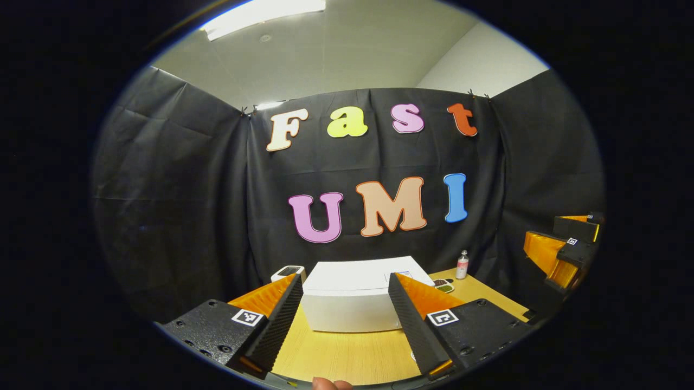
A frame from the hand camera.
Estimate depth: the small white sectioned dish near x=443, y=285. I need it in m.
0.654 m or so.
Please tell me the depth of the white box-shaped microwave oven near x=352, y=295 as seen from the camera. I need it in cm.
It's 40.9 cm away.
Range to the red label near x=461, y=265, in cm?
Its depth is about 66.5 cm.
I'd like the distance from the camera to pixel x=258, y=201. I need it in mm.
Looks like 902 mm.
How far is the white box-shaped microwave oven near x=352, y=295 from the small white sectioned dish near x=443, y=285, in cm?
I get 55.4 cm.
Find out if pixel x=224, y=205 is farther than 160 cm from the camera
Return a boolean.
false
